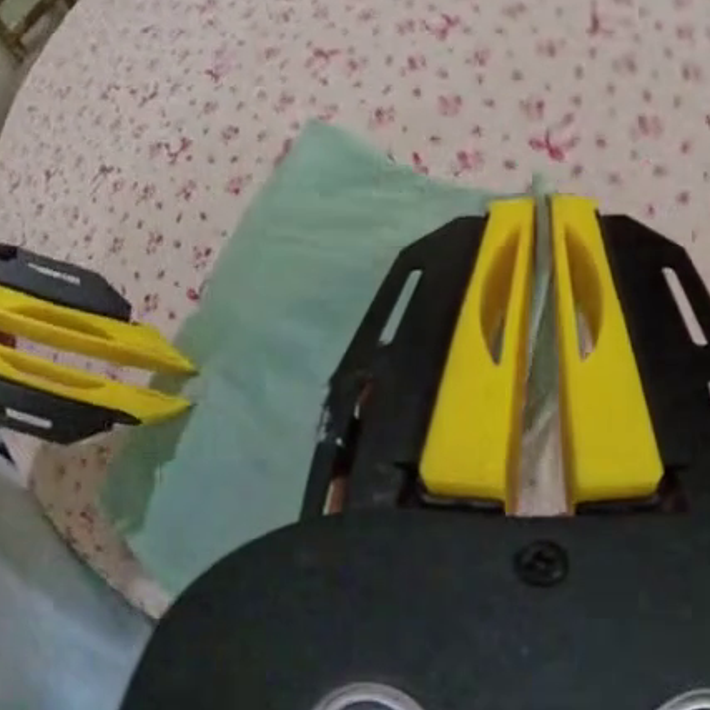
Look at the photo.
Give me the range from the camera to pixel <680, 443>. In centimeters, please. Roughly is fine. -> The camera is 6 cm from pixel <680, 443>.
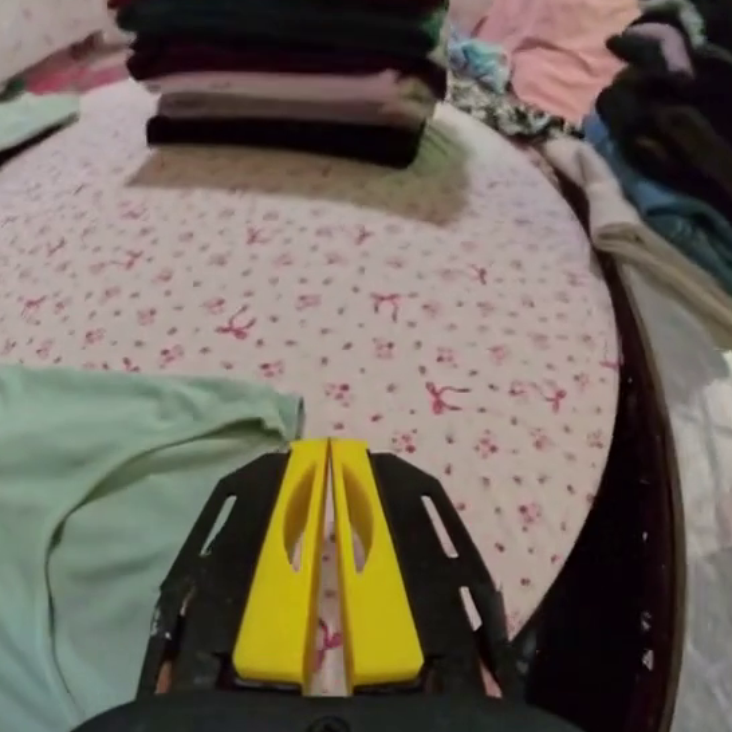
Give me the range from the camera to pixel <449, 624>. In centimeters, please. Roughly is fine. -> The camera is 6 cm from pixel <449, 624>.
